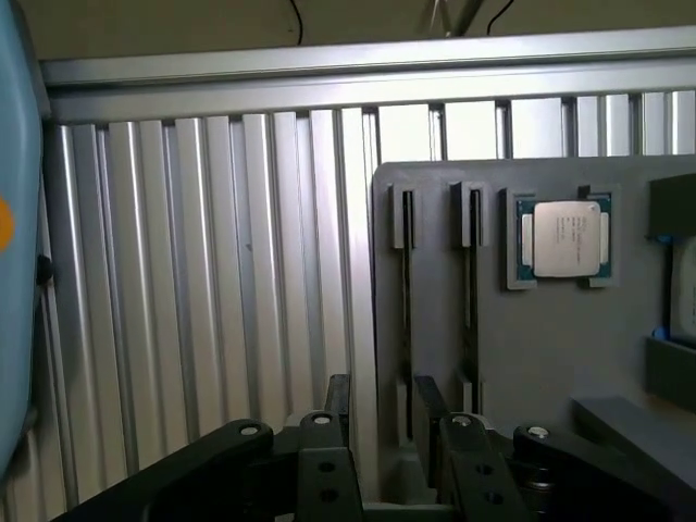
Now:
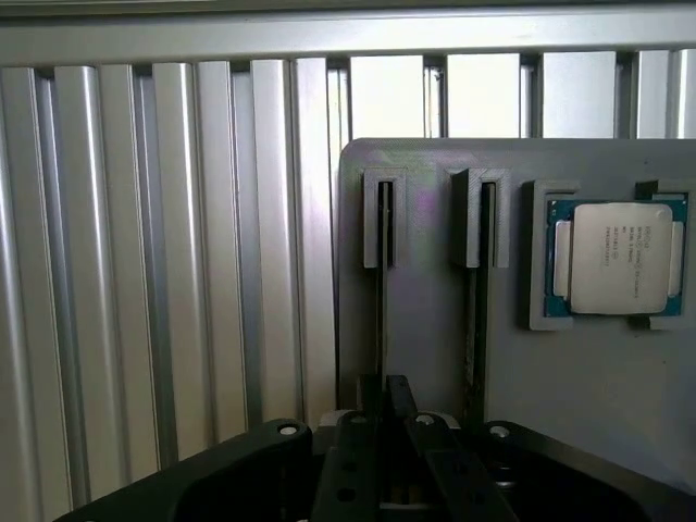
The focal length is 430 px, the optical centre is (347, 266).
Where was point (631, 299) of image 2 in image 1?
[575, 266]
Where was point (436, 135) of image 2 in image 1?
[439, 158]
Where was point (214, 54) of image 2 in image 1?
[283, 107]
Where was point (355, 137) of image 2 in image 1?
[383, 162]
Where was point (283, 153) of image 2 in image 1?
[333, 174]
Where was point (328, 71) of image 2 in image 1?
[363, 115]
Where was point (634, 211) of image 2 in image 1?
[574, 206]
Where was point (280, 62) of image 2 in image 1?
[330, 111]
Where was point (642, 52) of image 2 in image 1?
[579, 97]
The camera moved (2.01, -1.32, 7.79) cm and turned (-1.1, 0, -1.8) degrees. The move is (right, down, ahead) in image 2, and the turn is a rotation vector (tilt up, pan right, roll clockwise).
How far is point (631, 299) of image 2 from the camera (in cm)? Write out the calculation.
Same point in image 1: (575, 266)
Lens distortion: small
Without the rotation = (575, 266) rotated by (1.1, 0, 1.8) degrees = (575, 265)
Disparity in x = 575 − 631 = -56 px
Pixels from centre = 575 − 347 = 228 px
Depth = (focal length × move right − pixels from centre × move ahead) / disparity = (430 × 2.01 − 228 × 7.79) / (-56) = (864.3 − 1776.12) / (-56) = -911.82 / (-56) = 16.3 cm
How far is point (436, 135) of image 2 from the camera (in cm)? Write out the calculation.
Same point in image 1: (439, 158)
Lens distortion: small
Without the rotation = (439, 158) rotated by (1.1, 0, 1.8) degrees = (443, 152)
Disparity in y = 152 − 135 = 17 px
Pixels from centre = 152 − 266 = -114 px
Depth = (focal length × move down − pixels from centre × move ahead) / disparity = (430 × (-1.32) − (-114) × 7.79) / 17 = (-567.6 − (-888.06)) / 17 = 320.46 / 17 = 18.9 cm
